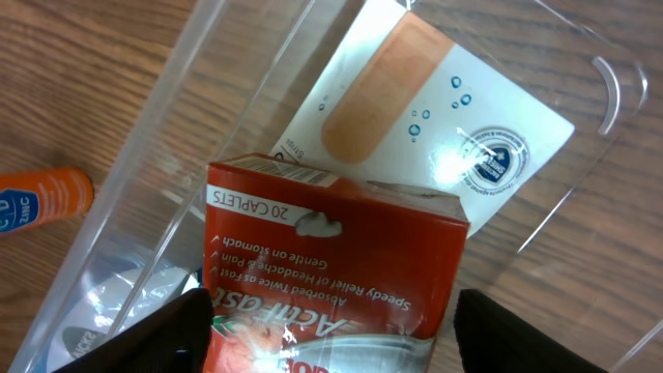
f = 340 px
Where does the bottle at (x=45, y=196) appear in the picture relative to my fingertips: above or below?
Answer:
Above.
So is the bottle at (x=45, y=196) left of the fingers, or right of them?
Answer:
Left.
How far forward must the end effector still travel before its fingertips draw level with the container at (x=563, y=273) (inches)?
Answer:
2.1 in.
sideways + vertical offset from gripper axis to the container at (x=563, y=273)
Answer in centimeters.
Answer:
Right by 10.8 cm; down by 3.0 cm.
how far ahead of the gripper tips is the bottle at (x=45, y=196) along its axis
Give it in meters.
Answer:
0.069 m.
